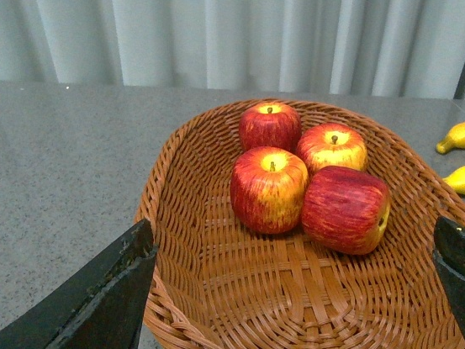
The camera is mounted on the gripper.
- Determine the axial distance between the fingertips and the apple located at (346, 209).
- Roughly 112 mm.
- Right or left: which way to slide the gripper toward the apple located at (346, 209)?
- Right.
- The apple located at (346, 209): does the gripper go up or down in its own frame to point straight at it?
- Down.
